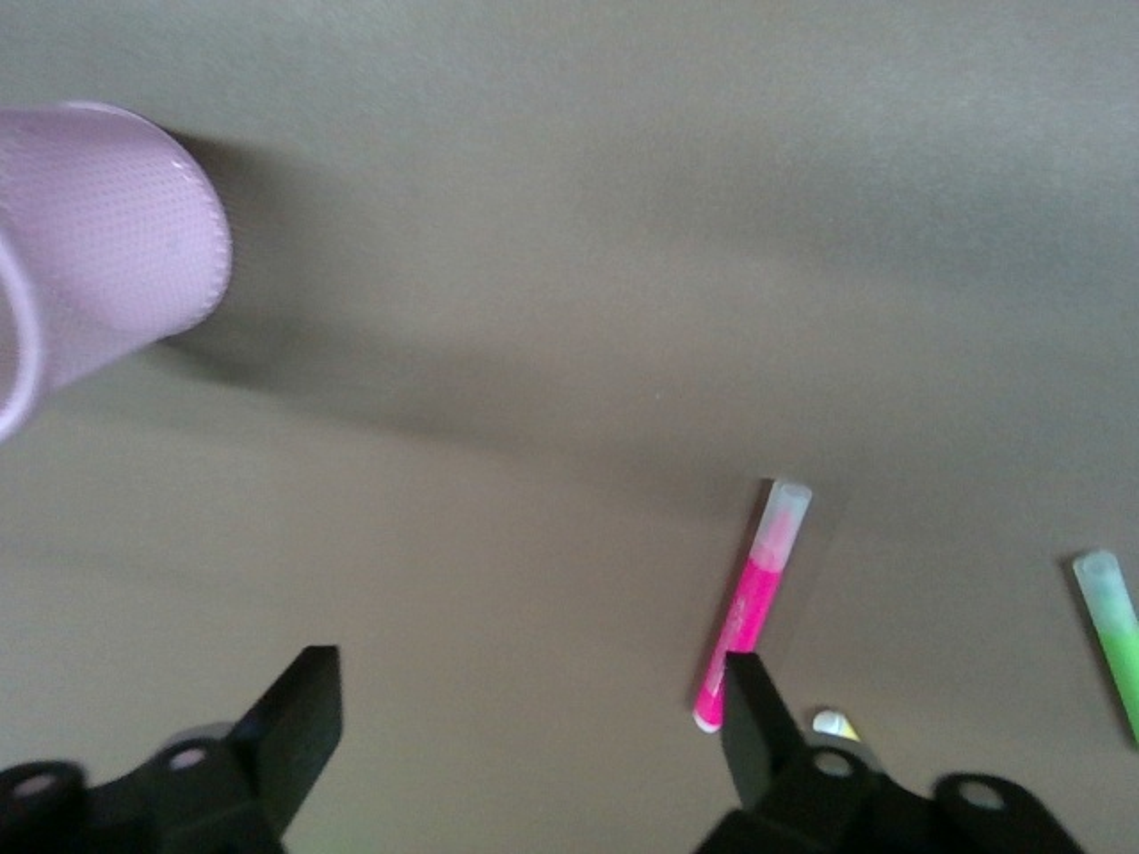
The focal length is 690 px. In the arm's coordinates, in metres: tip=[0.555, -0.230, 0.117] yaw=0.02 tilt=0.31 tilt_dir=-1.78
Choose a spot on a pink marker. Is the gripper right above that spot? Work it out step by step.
Pink marker: at (785, 511)
Going straight down, the gripper lands at: (569, 473)
Gap right in the picture ≈ 0.086 m
Gap up in the picture ≈ -0.014 m
Picture right, in the arm's axes = (cos(yaw), sin(yaw)) = (cos(0.02), sin(0.02)) = (1.000, 0.020)
Picture up, in the arm's axes = (-sin(yaw), cos(yaw)) = (-0.020, 1.000)
Move = gap right · picture right + gap up · picture up = 0.086 · (1.000, 0.020) + (-0.014) · (-0.020, 1.000) = (0.086, -0.012) m
Goal = tip + move = (0.555, -0.230) + (0.086, -0.012) = (0.641, -0.242) m
Distance to move = √(0.086² + (-0.012)²) = 0.087 m
Lined up (within 0.02 m)? 0.087 ≥ 0.02, so no
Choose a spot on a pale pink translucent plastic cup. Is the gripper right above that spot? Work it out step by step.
Pale pink translucent plastic cup: at (113, 217)
Going straight down, the gripper lands at: (569, 473)
Gap right in the picture ≈ -0.120 m
Gap up in the picture ≈ 0.106 m
Picture right, in the arm's axes = (cos(yaw), sin(yaw)) = (cos(0.02), sin(0.02)) = (1.000, 0.020)
Picture up, in the arm's axes = (-sin(yaw), cos(yaw)) = (-0.020, 1.000)
Move = gap right · picture right + gap up · picture up = -0.120 · (1.000, 0.020) + 0.106 · (-0.020, 1.000) = (-0.122, 0.104) m
Goal = tip + move = (0.555, -0.230) + (-0.122, 0.104) = (0.433, -0.126) m
Distance to move = √((-0.122)² + 0.104²) = 0.160 m
Lined up (within 0.02 m)? 0.160 ≥ 0.02, so no
